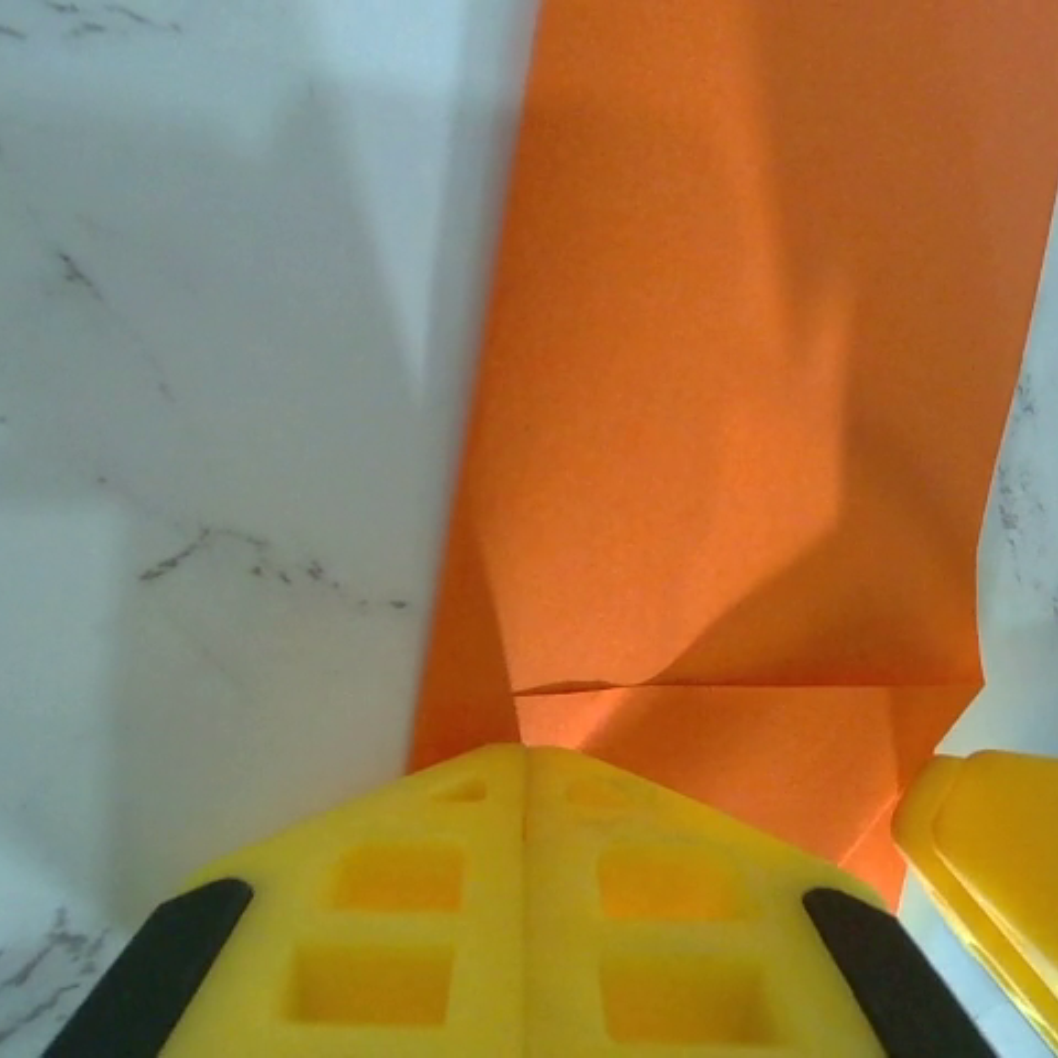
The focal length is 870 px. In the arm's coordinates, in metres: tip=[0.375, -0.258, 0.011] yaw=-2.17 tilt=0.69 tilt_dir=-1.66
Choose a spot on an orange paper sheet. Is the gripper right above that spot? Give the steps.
Orange paper sheet: pixel (776, 210)
Spot straight below the gripper: (526, 794)
Error right in the picture ≈ 0.033 m
Error up in the picture ≈ 0.064 m
Picture right, in the arm's axes = (cos(yaw), sin(yaw)) = (cos(-2.17), sin(-2.17)) = (-0.564, -0.826)
Picture up, in the arm's axes = (-sin(yaw), cos(yaw)) = (0.826, -0.564)
Move = error right × picture right + error up × picture up = 0.033 × (-0.564, -0.826) + 0.064 × (0.826, -0.564) = (0.034, -0.063) m
New position = tip + move = (0.375, -0.258) + (0.034, -0.063) = (0.409, -0.321) m
Distance to move = √(0.034² + (-0.063)²) = 0.072 m
Lined up (within 0.02 m)? 0.072 ≥ 0.02, so no
